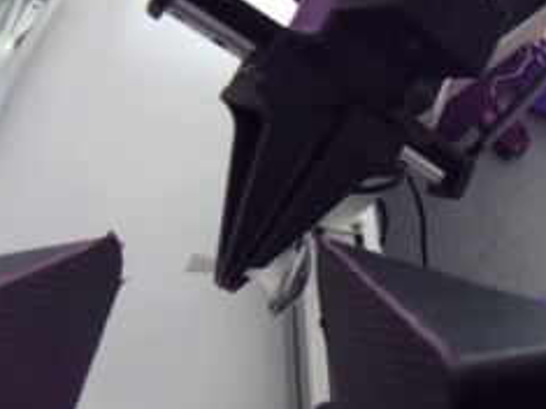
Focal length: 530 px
closer one (the spot at pixel <542, 117>, the spot at pixel <126, 240>): The spot at pixel <126, 240>
the spot at pixel <410, 49> depth: 18 centimeters
less depth (the spot at pixel <5, 352> vs the spot at pixel <289, 198>): The spot at pixel <5, 352>
camera-nearest of the spot at pixel <119, 349> and the spot at pixel <75, 87>: The spot at pixel <119, 349>
direct distance the spot at pixel <410, 49>–the spot at pixel <289, 198>: 7 centimeters
